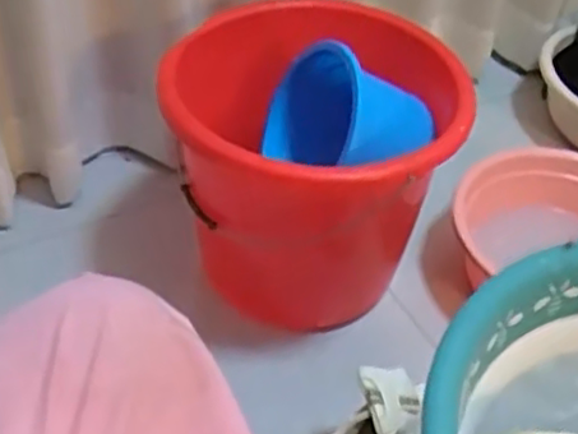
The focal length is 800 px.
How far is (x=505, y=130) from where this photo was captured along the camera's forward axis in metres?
1.402

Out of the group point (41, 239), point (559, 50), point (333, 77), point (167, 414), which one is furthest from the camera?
point (559, 50)

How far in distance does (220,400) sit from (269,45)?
580mm

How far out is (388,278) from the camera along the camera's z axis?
104.5cm

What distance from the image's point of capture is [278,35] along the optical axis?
3.078 feet

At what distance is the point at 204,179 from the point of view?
0.848 metres

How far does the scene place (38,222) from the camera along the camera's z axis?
1089mm

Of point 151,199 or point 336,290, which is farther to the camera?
point 151,199

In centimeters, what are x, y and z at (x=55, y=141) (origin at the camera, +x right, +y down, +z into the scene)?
(-32.7, -10.7, 112.5)

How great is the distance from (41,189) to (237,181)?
446 millimetres

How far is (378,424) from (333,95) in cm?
40.4

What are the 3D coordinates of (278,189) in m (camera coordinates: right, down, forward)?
(-0.010, -0.027, 0.791)

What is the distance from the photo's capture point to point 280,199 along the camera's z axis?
0.801 meters

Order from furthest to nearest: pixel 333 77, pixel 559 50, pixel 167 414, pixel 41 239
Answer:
pixel 559 50 → pixel 41 239 → pixel 333 77 → pixel 167 414

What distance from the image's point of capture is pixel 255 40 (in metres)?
0.940

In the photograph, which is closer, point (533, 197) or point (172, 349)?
point (172, 349)

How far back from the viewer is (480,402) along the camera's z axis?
0.579m

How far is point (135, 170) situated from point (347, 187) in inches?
19.85

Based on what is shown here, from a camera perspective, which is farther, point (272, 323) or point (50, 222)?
point (50, 222)

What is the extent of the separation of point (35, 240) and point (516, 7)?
86.6 centimetres

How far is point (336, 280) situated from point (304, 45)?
282mm

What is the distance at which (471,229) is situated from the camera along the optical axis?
1.125 meters

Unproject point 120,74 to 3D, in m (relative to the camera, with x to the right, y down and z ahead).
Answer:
(-0.220, -0.186, 1.049)
